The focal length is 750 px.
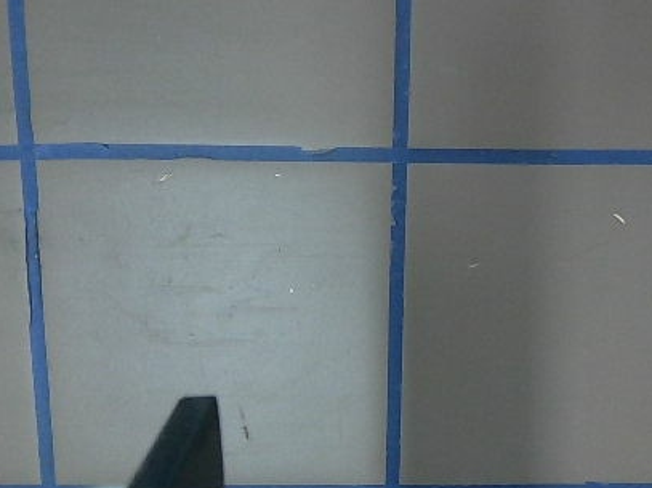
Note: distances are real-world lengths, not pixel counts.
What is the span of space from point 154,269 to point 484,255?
0.220 metres

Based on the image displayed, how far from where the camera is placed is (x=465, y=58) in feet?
1.540

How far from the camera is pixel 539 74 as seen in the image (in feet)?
1.538

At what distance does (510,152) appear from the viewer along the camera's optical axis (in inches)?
18.92

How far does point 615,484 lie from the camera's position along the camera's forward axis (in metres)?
0.526

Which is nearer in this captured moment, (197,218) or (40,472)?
(197,218)

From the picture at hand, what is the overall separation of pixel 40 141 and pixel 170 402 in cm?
19.3

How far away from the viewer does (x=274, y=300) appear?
1.673ft

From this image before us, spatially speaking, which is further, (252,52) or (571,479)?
(571,479)

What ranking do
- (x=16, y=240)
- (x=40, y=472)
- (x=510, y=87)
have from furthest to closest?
(x=40, y=472) → (x=16, y=240) → (x=510, y=87)

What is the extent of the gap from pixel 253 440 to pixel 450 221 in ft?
0.675

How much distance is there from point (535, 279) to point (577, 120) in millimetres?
109

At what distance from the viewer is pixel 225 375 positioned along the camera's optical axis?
52.3 cm

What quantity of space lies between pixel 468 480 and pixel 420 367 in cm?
9.3

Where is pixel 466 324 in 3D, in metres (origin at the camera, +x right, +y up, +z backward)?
(0.096, -0.055, -0.507)

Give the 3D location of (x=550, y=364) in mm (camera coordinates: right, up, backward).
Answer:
(155, -83, -510)

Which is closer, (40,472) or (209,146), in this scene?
(209,146)

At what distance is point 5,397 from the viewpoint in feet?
1.752

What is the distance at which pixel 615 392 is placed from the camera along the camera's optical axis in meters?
0.512

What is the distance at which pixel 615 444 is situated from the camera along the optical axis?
0.520 m

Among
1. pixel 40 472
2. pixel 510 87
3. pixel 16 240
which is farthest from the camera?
pixel 40 472

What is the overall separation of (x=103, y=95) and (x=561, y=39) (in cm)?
29.3

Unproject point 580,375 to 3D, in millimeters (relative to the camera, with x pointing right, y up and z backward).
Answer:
(177, -92, -510)
